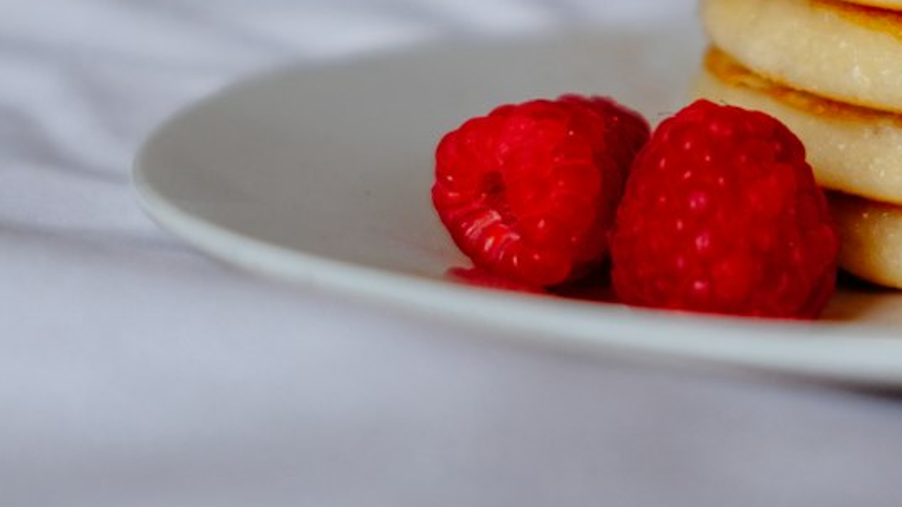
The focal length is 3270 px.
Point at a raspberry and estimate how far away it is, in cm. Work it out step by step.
Location: (723, 220)
Endpoints: (633, 168), (834, 285)
Span in pixels = sqrt((834 - 633)**2 + (285 - 168)**2) = 233 px
Real span ~ 2.3 cm
Depth = focal length * real span / span in pixels = 3270 * 2.3 / 233 = 32.3 cm
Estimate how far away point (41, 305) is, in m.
0.317
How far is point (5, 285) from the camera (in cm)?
32.1
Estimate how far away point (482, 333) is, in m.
0.306
